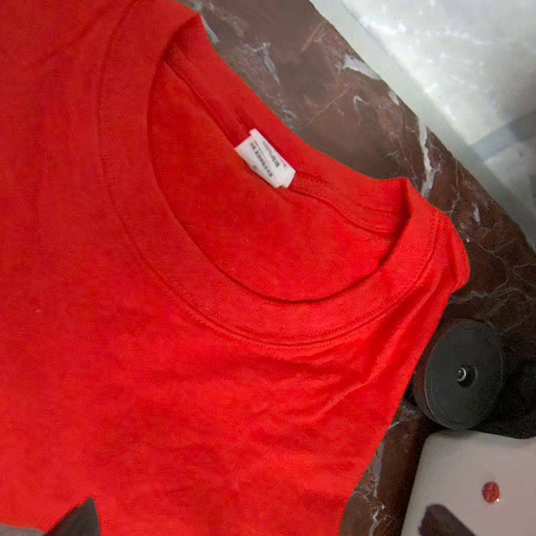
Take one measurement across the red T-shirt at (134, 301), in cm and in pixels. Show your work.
Real span ≈ 20.6 cm
Opposite edges: (32, 525), (237, 78)
Span in the image = √((237 − 32)² + (525 − 78)²) = 492 px
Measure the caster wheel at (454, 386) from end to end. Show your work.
Real span ≈ 5.8 cm
Opposite edges: (438, 423), (484, 323)
Span in the image = √((484 − 438)² + (423 − 323)²) = 110 px
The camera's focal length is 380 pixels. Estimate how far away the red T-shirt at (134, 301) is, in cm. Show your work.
Distance from the camera = focal length × real span ÷ span in the image = 380 × 20.6 ÷ 492 = 15.9 cm
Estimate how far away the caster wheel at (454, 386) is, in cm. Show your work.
Distance from the camera = focal length × real span ÷ span in the image = 380 × 5.8 ÷ 110 = 20.0 cm
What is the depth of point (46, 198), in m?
0.152
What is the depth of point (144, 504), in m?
0.159
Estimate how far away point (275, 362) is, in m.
0.194
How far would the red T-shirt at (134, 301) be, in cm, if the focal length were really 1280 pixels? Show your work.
Distance from the camera = focal length × real span ÷ span in the image = 1280 × 20.6 ÷ 492 = 53.6 cm
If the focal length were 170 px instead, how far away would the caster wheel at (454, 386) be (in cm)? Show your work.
Distance from the camera = focal length × real span ÷ span in the image = 170 × 5.8 ÷ 110 = 9.0 cm
